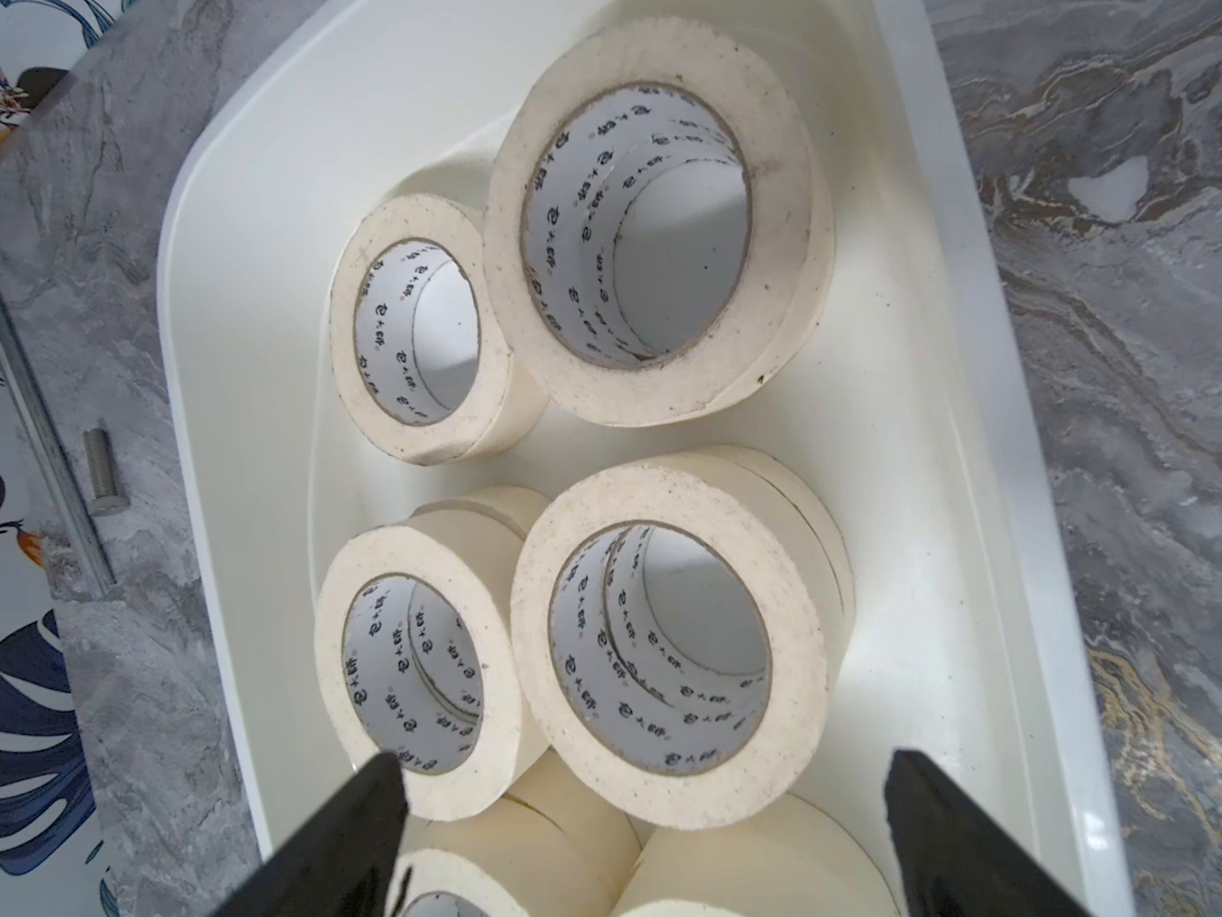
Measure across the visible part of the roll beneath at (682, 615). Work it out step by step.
Physical size ≈ 11.5 cm
Endpoints: (656, 458), (717, 826)
Size in the image = sqrt((717 - 656)^2 + (826 - 458)^2) = 373 px
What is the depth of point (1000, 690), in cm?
21.3
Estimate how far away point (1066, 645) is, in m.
0.13
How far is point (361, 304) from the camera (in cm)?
30.0
